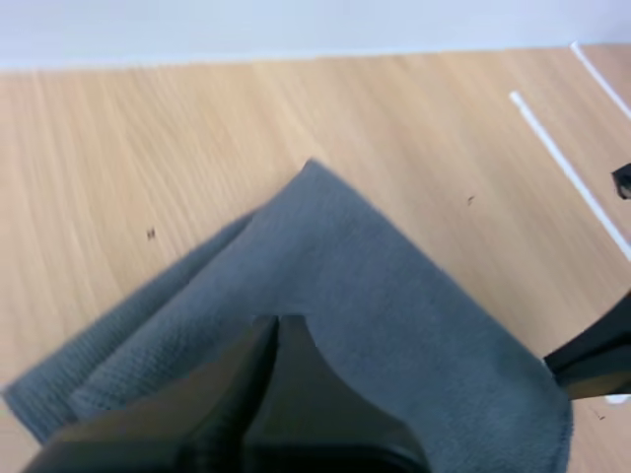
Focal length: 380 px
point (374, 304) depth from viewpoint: 8.2 in
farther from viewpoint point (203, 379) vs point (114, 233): point (114, 233)
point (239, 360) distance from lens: 3.4 in
